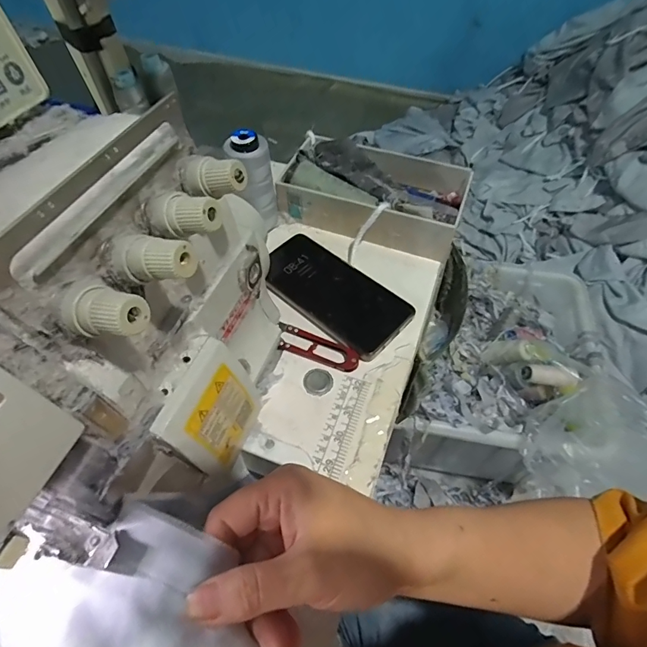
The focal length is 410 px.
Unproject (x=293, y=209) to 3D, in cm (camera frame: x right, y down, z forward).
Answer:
(-3.6, -13.5, 48.7)

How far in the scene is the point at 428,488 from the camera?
1031mm

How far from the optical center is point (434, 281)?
0.453 meters

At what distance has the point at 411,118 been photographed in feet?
7.141

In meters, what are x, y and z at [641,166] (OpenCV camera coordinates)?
(1.076, -0.532, 1.386)

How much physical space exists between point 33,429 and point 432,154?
1986 mm

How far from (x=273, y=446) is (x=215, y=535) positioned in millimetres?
131

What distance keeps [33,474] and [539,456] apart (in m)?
0.828

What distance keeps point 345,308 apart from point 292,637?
27.1cm

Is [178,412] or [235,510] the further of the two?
[178,412]

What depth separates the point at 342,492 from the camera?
0.731 ft

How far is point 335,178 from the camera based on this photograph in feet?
1.544

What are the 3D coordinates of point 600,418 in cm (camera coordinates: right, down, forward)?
(54.3, 18.7, 80.3)

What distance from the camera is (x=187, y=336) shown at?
0.263 metres

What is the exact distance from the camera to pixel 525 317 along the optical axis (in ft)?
3.346

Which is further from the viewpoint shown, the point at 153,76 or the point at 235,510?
the point at 153,76

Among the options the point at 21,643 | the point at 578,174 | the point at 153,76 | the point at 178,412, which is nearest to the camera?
the point at 21,643

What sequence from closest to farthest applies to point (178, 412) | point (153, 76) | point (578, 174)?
1. point (178, 412)
2. point (153, 76)
3. point (578, 174)

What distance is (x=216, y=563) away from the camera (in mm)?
202

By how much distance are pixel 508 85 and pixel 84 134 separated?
92.46 inches

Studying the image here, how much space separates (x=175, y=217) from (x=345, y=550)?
0.591ft

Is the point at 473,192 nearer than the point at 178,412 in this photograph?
No

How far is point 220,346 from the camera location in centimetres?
27.3
